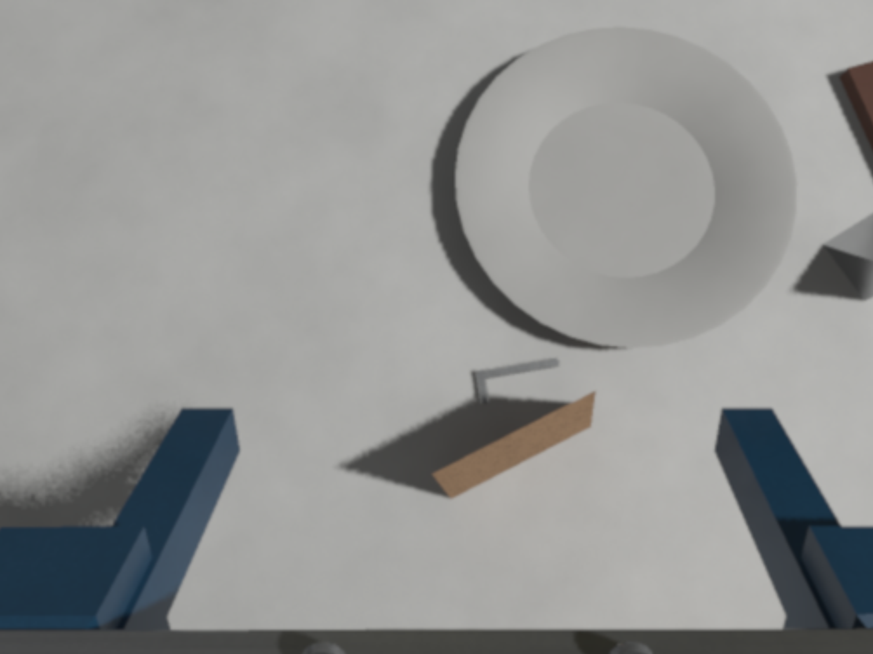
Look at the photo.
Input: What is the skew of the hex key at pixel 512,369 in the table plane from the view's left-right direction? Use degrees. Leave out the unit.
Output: 9
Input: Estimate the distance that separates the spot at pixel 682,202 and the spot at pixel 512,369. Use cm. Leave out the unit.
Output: 11.4
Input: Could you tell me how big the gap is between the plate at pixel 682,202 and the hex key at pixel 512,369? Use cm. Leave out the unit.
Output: 1.5
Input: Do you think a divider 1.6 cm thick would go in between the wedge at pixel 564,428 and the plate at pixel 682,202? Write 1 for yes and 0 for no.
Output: 1
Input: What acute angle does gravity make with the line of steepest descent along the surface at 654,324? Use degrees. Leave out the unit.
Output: 75
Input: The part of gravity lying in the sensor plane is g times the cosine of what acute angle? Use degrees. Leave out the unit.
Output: 79
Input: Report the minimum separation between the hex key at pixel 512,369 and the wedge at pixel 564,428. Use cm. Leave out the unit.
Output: 1.8
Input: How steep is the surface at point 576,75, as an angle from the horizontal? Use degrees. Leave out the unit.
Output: 17
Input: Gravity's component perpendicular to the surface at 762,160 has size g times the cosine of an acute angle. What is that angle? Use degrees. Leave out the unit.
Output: 15
